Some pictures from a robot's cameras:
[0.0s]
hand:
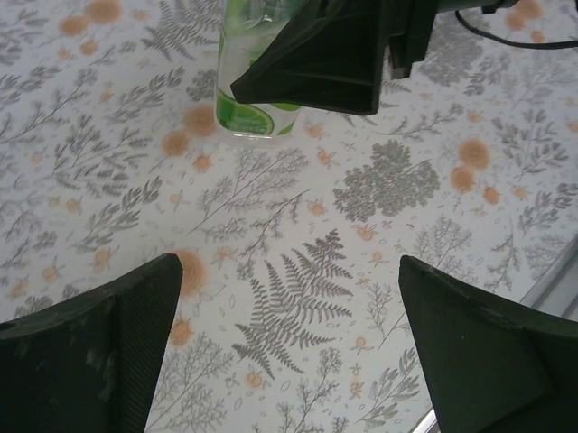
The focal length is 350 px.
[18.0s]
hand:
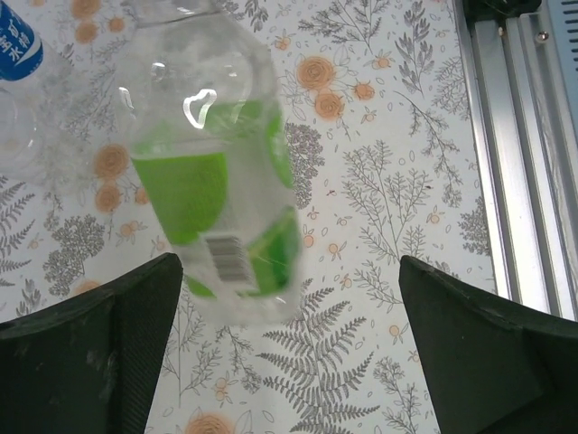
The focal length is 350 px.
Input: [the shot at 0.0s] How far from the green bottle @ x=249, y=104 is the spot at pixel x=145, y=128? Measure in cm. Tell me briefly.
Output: About 22.6 cm, straight-line.
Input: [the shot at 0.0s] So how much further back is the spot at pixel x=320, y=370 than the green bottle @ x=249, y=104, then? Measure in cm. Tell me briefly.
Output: Depth difference is 12.6 cm.
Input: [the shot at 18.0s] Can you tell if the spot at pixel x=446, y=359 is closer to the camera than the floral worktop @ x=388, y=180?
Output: Yes.
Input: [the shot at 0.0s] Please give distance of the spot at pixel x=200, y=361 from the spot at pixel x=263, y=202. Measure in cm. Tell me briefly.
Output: Straight line: 16.7 cm.
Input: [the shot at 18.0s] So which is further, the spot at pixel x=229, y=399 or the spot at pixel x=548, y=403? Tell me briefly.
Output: The more distant is the spot at pixel x=229, y=399.
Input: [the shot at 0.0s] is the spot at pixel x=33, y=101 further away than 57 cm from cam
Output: No.
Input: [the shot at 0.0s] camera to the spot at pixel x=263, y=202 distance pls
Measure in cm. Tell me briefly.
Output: The depth is 37.8 cm.
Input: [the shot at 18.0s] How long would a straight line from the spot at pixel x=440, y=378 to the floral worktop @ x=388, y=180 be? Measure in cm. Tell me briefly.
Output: Somewhere around 25.2 cm.
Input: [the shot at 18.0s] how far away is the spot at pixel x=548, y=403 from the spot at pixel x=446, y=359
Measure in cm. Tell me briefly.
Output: Looks like 4.0 cm.
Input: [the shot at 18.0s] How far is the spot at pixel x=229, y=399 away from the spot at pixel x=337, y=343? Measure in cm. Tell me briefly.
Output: roughly 10.7 cm
